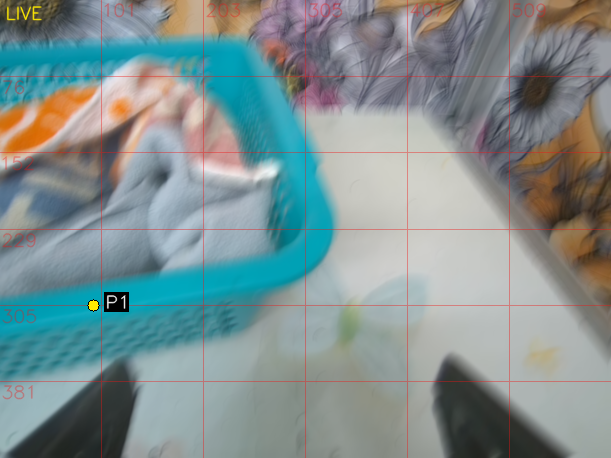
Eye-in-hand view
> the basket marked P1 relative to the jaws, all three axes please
left: 6.2 cm, up: 1.3 cm and forward: 1.6 cm
